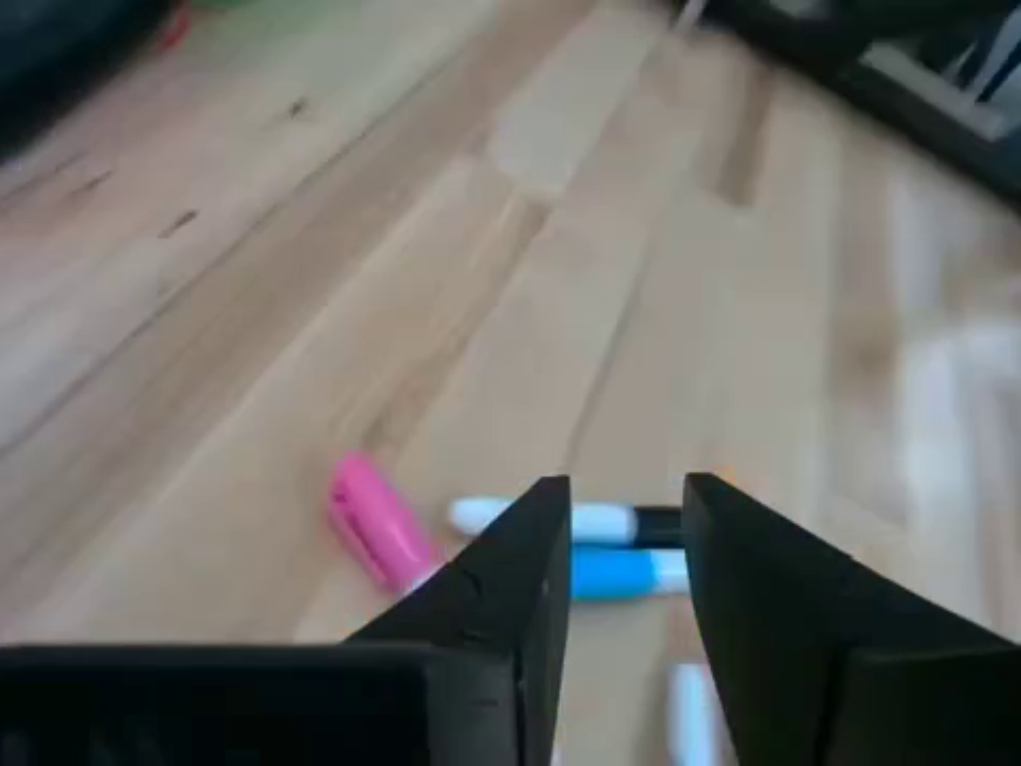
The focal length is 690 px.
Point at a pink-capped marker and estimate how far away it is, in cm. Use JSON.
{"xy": [383, 535], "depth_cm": 16.6}
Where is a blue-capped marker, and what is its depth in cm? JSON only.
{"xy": [615, 573], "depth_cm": 18.5}
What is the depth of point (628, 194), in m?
0.316
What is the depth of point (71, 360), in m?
0.170
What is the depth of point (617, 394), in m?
0.239
